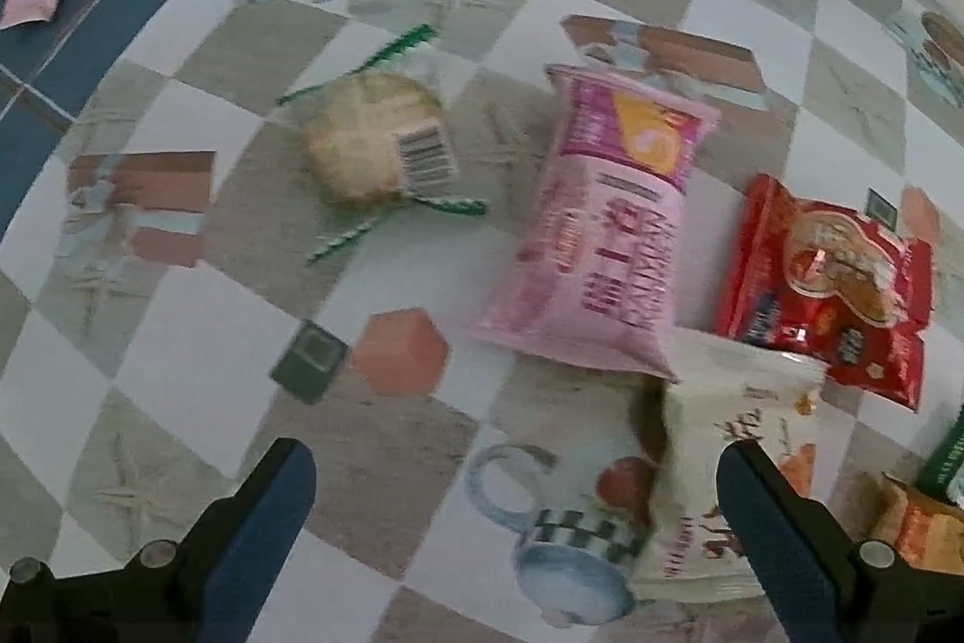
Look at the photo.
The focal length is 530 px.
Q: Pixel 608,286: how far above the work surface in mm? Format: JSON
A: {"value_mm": 32}
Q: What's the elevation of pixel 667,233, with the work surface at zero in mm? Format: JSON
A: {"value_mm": 32}
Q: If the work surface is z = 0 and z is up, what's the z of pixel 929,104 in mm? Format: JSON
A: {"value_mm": 0}
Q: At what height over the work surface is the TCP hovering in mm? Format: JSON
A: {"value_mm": 35}
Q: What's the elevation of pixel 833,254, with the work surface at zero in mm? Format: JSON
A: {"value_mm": 33}
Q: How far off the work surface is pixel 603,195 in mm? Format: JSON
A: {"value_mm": 35}
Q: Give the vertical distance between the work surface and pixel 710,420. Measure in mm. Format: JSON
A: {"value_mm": 16}
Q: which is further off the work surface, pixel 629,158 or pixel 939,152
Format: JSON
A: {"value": "pixel 629,158"}
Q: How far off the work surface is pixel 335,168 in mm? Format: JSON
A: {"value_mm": 19}
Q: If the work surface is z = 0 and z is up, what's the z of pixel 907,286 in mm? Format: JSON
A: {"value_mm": 31}
